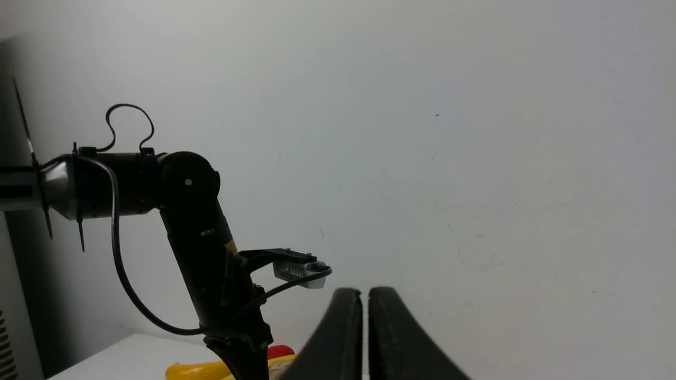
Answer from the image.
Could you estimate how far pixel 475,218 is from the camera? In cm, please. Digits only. 62.2
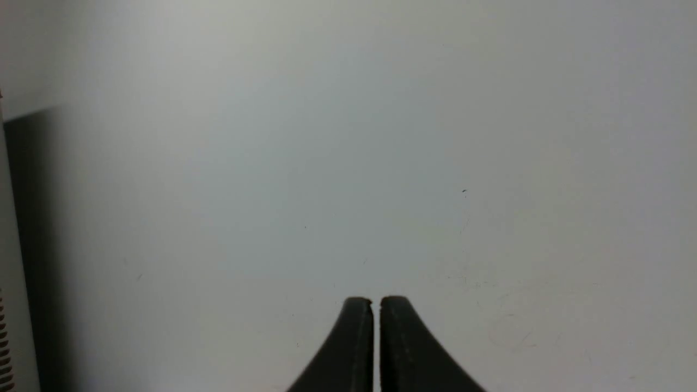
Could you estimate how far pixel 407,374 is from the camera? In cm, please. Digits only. 8.3
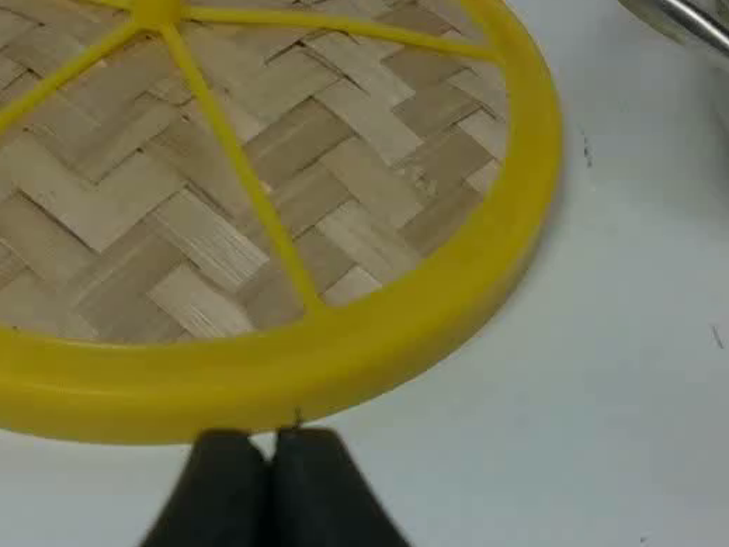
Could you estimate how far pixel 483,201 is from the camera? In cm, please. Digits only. 32.0
